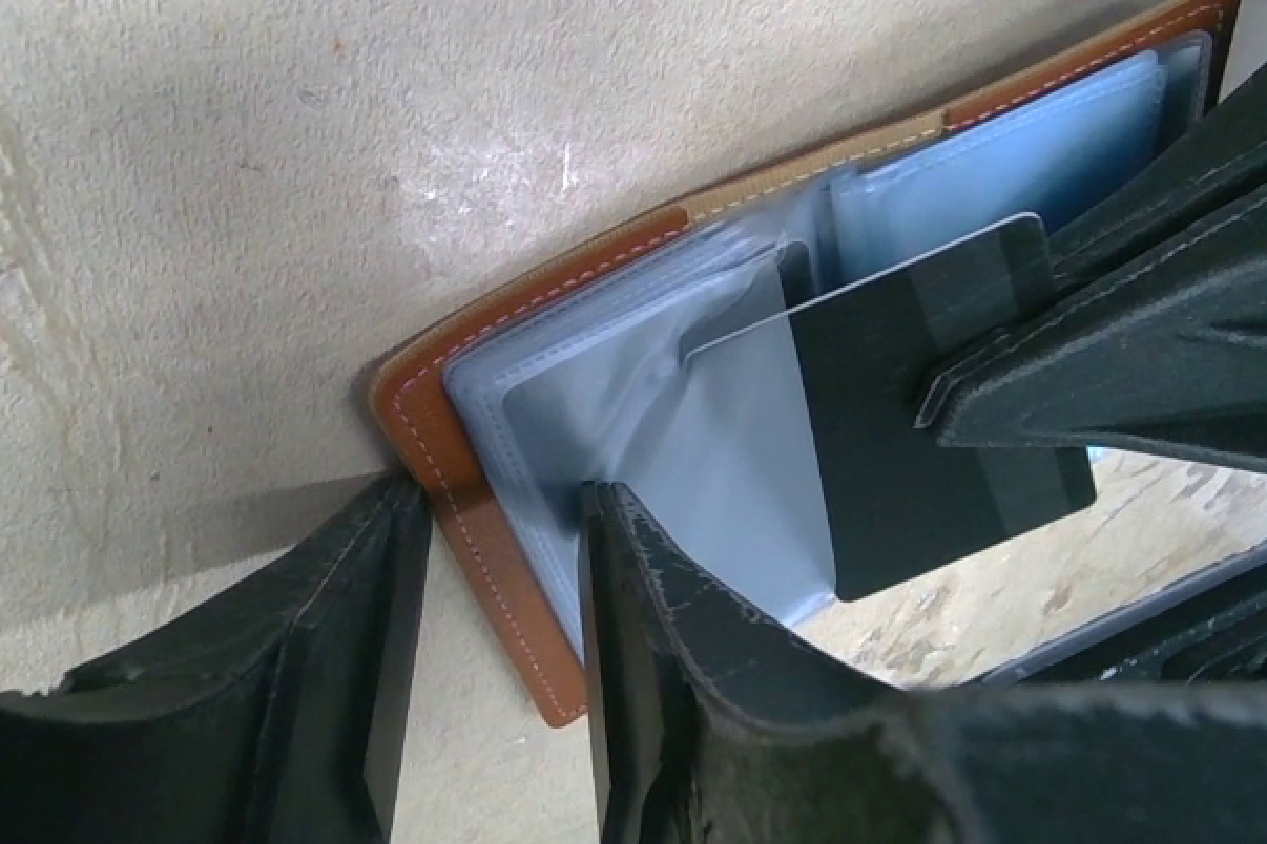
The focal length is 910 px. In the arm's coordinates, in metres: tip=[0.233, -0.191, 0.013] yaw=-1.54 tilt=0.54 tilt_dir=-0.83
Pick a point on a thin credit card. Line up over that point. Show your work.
Thin credit card: at (873, 446)
Spot straight below the gripper: (499, 496)
Offset right in the image ~ 0.063 m
Offset up in the image ~ 0.003 m
Image right, in the arm's axes = (cos(yaw), sin(yaw)) = (cos(-1.54), sin(-1.54)) = (0.031, -1.000)
Image up, in the arm's axes = (-sin(yaw), cos(yaw)) = (1.000, 0.031)
Move = offset right * image right + offset up * image up = 0.063 * (0.031, -1.000) + 0.003 * (1.000, 0.031) = (0.005, -0.063) m
Goal = tip + move = (0.233, -0.191) + (0.005, -0.063) = (0.238, -0.254) m
Length of the move = sqrt(0.005**2 + (-0.063)**2) = 0.063 m
Lined up to begin with (within 0.02 m)? 0.063 >= 0.02, so no
